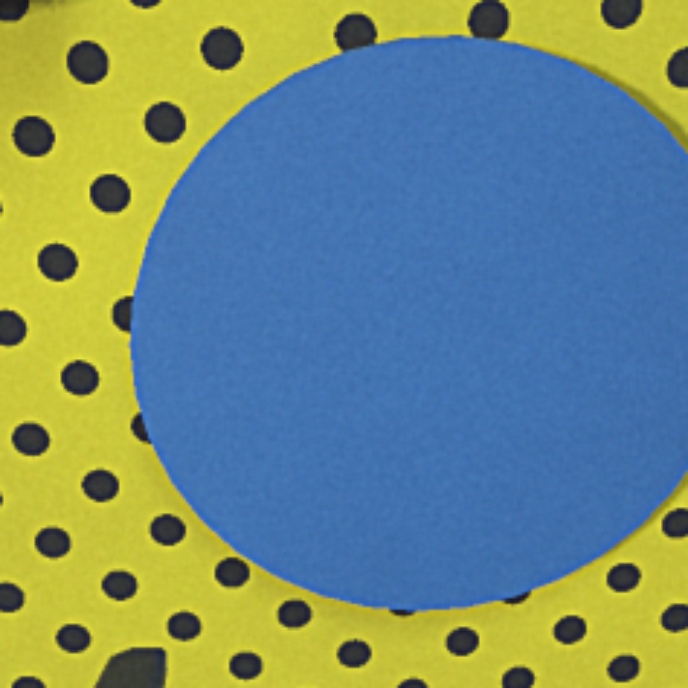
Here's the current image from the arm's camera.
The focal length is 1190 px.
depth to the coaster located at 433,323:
0.191 meters.
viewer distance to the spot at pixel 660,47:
0.181 meters.
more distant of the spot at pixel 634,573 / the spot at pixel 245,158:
The spot at pixel 634,573.
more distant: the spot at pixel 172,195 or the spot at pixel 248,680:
The spot at pixel 248,680.
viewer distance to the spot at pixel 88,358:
0.194 meters.
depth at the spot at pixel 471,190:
0.183 meters.
